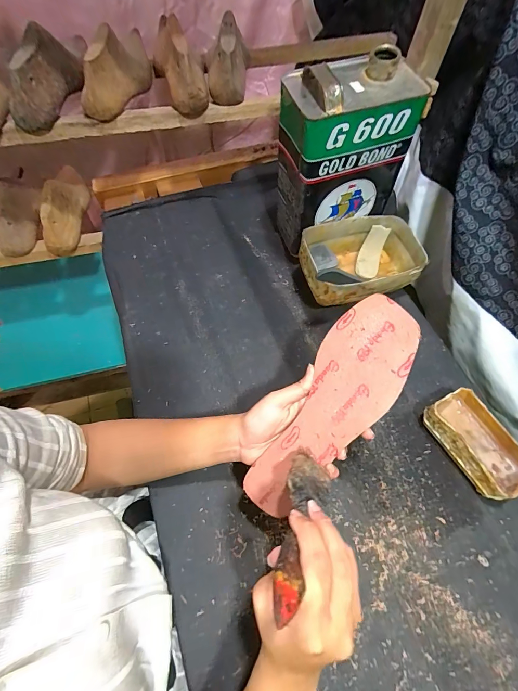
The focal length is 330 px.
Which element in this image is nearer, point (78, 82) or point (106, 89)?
point (106, 89)

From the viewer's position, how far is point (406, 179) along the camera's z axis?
734 millimetres

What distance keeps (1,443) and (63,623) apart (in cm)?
14.3

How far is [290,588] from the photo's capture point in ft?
0.642

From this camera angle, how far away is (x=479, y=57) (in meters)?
0.531

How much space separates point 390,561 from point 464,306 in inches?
18.19

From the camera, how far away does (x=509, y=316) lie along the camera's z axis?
575 millimetres

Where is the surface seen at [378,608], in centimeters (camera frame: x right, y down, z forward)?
(12.7, 27.9, 35.3)

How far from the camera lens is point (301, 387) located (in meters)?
0.339

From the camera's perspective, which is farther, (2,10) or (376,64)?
(2,10)

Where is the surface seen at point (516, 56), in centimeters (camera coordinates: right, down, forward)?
(34.5, -38.7, 44.5)

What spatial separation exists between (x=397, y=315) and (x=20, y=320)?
0.861m

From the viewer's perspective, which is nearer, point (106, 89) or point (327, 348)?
point (327, 348)

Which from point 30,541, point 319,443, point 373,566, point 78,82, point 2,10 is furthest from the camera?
point 2,10

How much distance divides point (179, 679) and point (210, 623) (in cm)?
5.0

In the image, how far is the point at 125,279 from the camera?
0.552m

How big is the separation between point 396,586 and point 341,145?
522mm

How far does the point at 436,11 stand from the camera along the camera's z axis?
0.511 meters

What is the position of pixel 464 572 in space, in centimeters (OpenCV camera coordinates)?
(23.9, 26.4, 38.7)

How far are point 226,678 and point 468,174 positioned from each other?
0.752 m

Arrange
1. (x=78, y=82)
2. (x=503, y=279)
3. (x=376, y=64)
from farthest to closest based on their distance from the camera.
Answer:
(x=503, y=279) → (x=78, y=82) → (x=376, y=64)

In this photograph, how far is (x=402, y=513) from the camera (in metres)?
0.420

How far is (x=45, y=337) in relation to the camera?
797 millimetres
